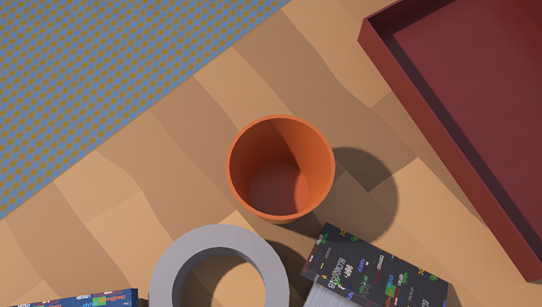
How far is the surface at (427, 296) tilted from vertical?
46 deg.

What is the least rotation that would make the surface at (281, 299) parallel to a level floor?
0 deg.

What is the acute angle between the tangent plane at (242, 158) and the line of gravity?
9 deg.

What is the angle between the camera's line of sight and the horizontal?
72 deg.

